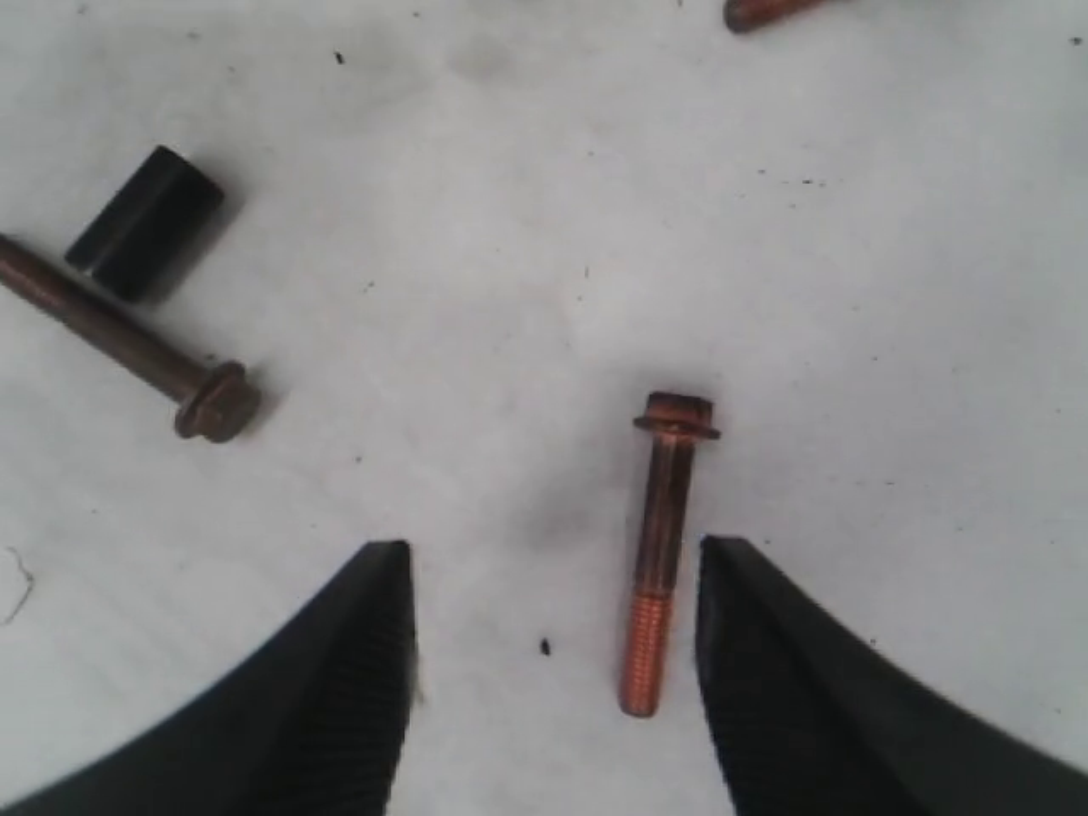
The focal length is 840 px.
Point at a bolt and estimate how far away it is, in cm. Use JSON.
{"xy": [667, 544], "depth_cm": 19.2}
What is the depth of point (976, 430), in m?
0.21
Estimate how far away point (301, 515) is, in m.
0.20
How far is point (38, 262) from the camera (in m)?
0.19
